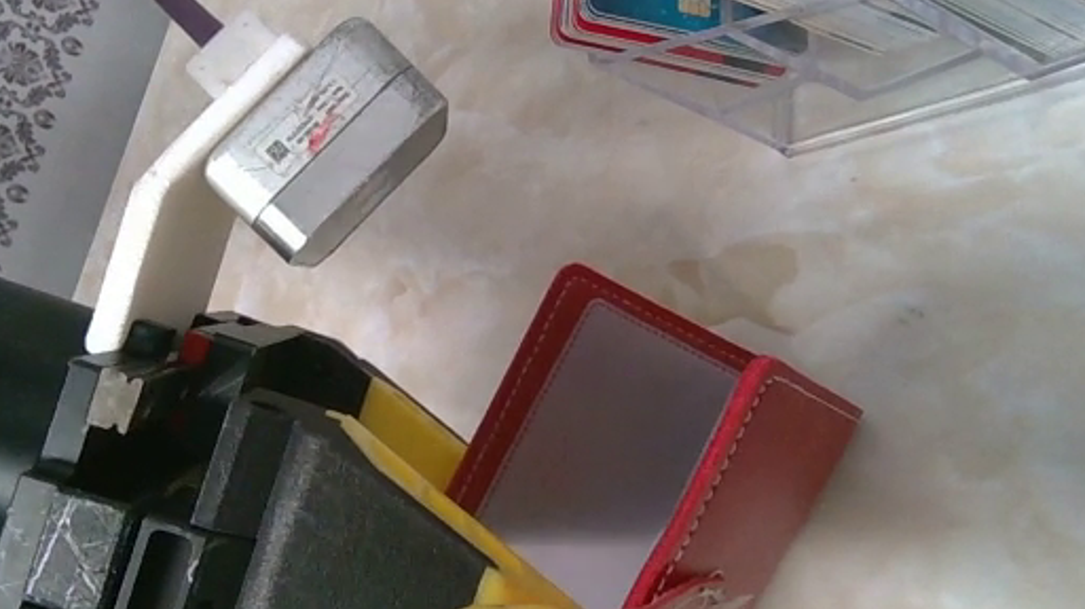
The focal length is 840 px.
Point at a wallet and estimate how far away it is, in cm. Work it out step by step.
Location: (654, 462)
Endpoints: (497, 394), (790, 542)
Apparent size = √((790 - 497)² + (542 - 394)²) = 328 px
True size ≈ 7.7 cm
Distance from the camera = focal length × true size / apparent size = 840 × 7.7 / 328 = 19.7 cm
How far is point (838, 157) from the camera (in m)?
0.223
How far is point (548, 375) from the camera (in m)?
0.202
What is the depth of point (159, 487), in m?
0.143
